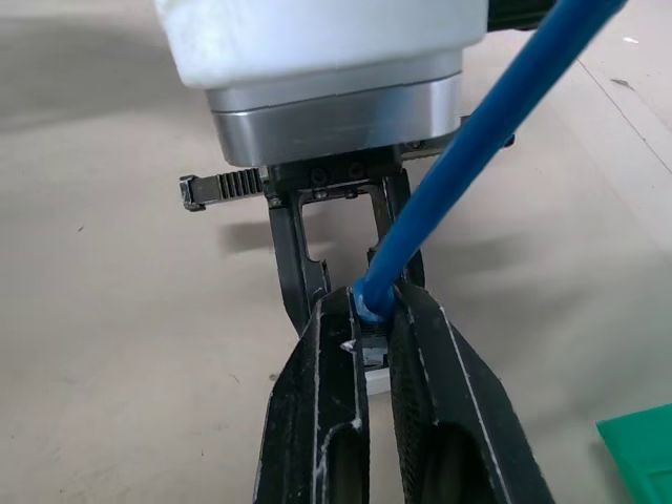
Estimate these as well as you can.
Relative to the camera, the point at (185, 469) sits at a depth of 12.6 centimetres.
The distance from the camera to the point at (90, 218) is 16.4 centimetres.
As the crow flies, the point at (616, 287) to the point at (58, 446) is 21.1 centimetres.
The distance between the lens and the point at (58, 446) is 12.7 centimetres.
The point at (148, 399) is at a depth of 13.5 centimetres.
In this image, the depth of the point at (515, 260) is roughly 16.9 centimetres.
